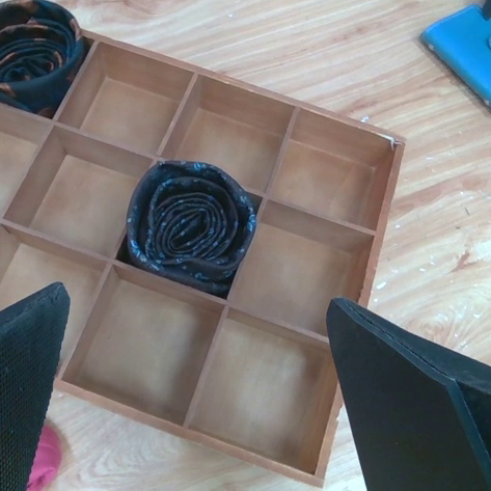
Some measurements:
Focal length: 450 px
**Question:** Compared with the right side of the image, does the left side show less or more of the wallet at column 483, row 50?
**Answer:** less

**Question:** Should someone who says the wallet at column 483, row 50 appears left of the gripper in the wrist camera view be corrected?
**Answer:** yes

